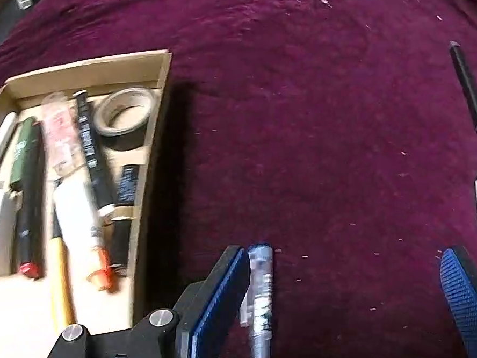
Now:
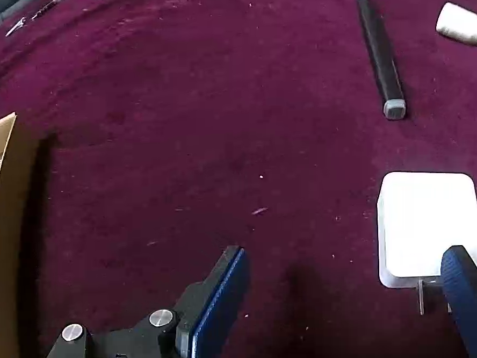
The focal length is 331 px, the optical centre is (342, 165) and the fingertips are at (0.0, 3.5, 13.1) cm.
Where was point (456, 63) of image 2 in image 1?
out of view
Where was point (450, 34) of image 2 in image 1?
out of view
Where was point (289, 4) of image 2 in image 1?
[397, 34]
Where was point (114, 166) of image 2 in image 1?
[270, 122]
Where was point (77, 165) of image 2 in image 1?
[226, 112]
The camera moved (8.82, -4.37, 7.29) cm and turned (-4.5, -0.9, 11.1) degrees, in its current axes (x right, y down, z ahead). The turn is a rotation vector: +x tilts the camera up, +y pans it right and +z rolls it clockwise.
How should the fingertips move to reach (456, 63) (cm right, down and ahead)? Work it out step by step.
Same point in image 1: out of view, so can't triangulate
Depth by eye ≈ 23.9 cm
Right of the camera ≈ 8.9 cm
Down from the camera ≈ -8.0 cm
From the fingertips = (right, down, depth) - fingertips = (8.9, -8.0, 23.9) - (0.0, 3.5, 13.1) = (8.9, -11.5, 10.8) cm
Between the fingers? no
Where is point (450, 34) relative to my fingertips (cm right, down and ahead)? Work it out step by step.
Same point in image 1: out of view, so can't triangulate
Depth by eye ≈ 25.1 cm
Right of the camera ≈ 9.1 cm
Down from the camera ≈ -11.0 cm
From the fingertips = (right, down, depth) - fingertips = (9.1, -11.0, 25.1) - (0.0, 3.5, 13.1) = (9.1, -14.5, 12.0) cm
Between the fingers? no
